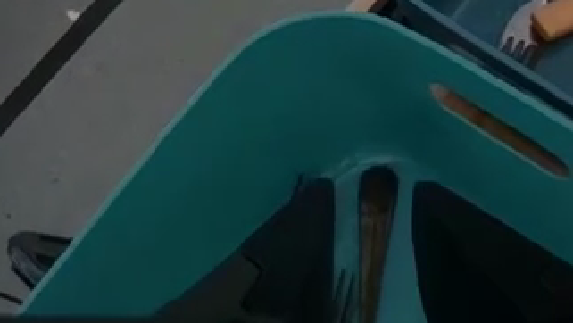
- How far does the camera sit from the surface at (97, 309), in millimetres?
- 242 mm.
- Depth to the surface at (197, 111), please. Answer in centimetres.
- 22.3 cm.
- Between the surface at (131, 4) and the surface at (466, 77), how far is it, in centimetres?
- 143.3 cm.
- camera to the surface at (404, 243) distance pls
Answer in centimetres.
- 29.8 cm.
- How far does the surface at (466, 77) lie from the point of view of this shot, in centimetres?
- 19.5 cm.
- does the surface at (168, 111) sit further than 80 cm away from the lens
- Yep.
